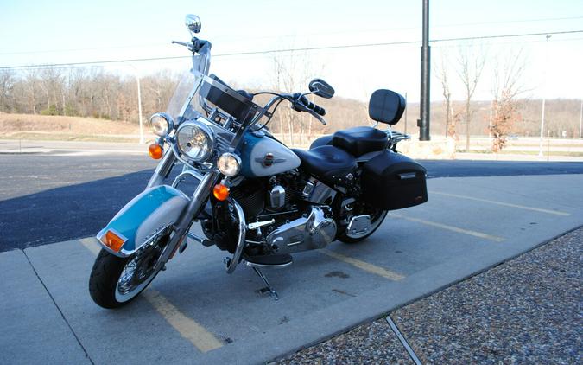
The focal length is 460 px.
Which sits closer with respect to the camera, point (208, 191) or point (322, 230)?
point (208, 191)

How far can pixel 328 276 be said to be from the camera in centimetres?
404

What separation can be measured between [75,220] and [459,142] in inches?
1832

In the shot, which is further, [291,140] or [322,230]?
[291,140]

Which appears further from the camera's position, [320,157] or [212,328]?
[320,157]

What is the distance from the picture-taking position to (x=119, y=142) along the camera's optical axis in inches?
1374

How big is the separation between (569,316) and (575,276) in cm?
87

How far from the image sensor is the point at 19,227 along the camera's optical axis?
17.9 feet

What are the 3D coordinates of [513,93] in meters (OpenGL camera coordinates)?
(18.34, 7.31, -38.03)

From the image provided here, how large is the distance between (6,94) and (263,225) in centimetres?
8244

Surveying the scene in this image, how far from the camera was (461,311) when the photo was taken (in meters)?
3.25

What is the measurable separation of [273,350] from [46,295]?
196 centimetres

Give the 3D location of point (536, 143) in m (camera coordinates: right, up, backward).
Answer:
(27.24, 4.36, -51.12)

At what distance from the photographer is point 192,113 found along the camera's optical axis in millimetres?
3412

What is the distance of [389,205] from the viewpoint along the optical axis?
14.6ft

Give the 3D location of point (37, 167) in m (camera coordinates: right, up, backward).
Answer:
(-6.62, 0.39, -11.99)

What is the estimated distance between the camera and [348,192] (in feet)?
14.5

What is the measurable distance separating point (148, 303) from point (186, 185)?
1.24 meters

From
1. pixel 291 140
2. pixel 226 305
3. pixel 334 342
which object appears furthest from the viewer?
pixel 291 140

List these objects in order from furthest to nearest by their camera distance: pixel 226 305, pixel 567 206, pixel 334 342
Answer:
1. pixel 567 206
2. pixel 226 305
3. pixel 334 342

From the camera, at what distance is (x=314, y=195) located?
13.4ft

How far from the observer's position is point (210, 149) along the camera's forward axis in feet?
10.00

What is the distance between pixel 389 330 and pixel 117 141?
121 feet
